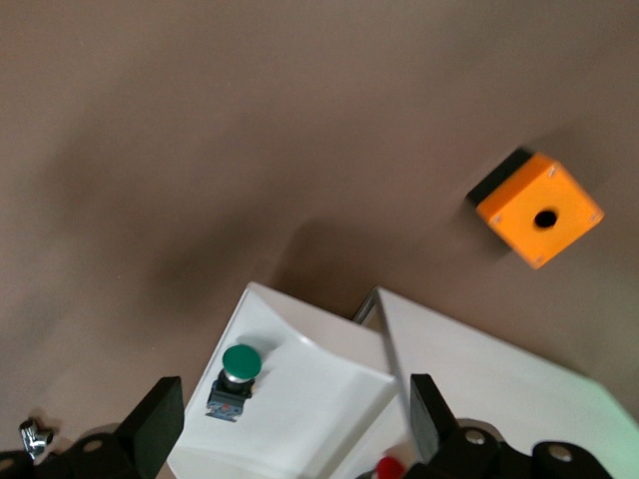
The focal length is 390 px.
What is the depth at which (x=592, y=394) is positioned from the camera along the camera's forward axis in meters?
0.49

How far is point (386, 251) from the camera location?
1.432 feet

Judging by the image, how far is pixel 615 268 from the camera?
17.69 inches

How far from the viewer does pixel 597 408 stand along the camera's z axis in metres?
0.46

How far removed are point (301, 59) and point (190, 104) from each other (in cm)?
11.2

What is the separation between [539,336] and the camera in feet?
1.63

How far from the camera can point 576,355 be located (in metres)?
0.51

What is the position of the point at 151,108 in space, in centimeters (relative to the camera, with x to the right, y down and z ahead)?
(-16.1, -12.5, 36.2)

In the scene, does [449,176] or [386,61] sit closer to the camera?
[386,61]

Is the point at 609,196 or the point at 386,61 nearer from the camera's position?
the point at 386,61

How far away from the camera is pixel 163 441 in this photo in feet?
0.43

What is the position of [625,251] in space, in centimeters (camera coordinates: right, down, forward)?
(34.8, 1.3, 43.8)

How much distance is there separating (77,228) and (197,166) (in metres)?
0.16

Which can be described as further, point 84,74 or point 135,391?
point 135,391

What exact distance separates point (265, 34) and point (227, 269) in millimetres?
248

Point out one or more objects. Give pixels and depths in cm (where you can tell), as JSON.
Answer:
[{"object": "white tray", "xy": [319, 409]}, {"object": "button", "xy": [238, 374], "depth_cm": 35.8}]

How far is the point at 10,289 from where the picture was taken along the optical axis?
0.46 metres

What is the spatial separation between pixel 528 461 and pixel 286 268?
14.16 inches
